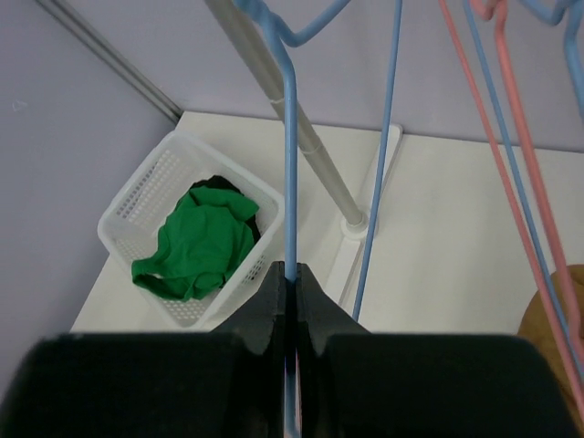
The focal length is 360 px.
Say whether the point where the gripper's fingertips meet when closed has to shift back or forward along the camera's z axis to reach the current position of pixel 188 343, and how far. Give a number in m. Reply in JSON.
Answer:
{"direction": "back", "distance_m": 0.116}

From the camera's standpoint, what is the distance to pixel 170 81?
77.0cm

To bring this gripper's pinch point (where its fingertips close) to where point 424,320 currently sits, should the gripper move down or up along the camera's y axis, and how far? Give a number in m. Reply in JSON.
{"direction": "down", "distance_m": 0.117}

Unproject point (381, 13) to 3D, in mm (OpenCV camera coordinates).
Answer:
(99, -242, 408)

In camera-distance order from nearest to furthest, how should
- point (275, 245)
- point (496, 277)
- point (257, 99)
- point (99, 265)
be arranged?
point (496, 277), point (275, 245), point (257, 99), point (99, 265)

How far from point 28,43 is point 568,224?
0.902 metres

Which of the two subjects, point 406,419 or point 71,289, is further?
point 71,289

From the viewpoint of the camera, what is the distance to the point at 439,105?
1.711ft

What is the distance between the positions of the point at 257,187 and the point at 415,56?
290mm

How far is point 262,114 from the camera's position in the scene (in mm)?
757

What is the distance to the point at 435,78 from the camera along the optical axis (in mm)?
473

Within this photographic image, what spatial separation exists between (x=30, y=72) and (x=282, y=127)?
46.5 cm

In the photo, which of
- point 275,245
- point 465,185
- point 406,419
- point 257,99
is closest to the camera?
point 406,419

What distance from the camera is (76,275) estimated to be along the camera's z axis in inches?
31.35

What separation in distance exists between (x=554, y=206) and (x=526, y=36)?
237 mm

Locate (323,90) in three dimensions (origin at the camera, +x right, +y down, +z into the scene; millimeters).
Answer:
(46, -220, 592)

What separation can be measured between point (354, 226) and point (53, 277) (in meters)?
0.650

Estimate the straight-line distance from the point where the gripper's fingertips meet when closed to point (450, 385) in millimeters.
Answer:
120

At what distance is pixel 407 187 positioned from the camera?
58.1cm

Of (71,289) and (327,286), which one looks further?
(71,289)

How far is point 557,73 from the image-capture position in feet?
1.305

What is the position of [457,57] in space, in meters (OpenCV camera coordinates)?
(0.195, -0.199, 0.427)

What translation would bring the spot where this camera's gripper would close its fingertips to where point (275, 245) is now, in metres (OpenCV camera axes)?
(-0.033, 0.018, 0.456)

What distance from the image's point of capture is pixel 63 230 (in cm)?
74.9

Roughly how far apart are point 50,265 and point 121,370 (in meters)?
0.872

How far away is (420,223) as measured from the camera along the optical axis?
551 mm

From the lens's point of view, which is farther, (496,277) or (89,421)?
(496,277)
